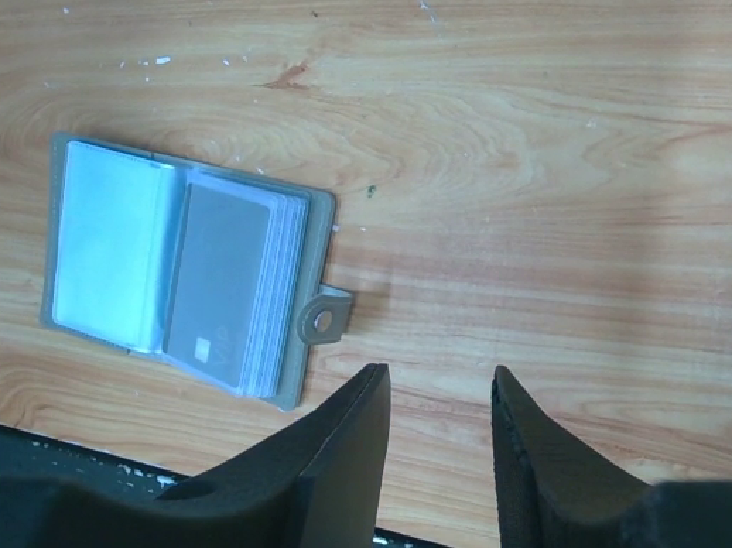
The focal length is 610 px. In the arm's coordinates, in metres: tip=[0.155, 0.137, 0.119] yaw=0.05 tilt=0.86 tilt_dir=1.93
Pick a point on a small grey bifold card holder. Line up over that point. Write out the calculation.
Small grey bifold card holder: at (188, 240)
Where the gripper would land: (534, 333)
Gap right in the image: about -0.163 m
Gap up in the image: about 0.041 m
Image right, in the arm's axes = (cos(yaw), sin(yaw)) = (cos(0.05), sin(0.05)) = (0.999, 0.050)
Image up, in the arm's axes = (-sin(yaw), cos(yaw)) = (-0.050, 0.999)
Move = gap right * image right + gap up * image up = -0.163 * (0.999, 0.050) + 0.041 * (-0.050, 0.999) = (-0.165, 0.033) m
New position = tip + move = (0.155, 0.137) + (-0.165, 0.033) = (-0.010, 0.170) m
Length of the move = sqrt((-0.165)^2 + 0.033^2) = 0.168 m
Lined up before moving (within 0.02 m)? 0.168 >= 0.02, so no
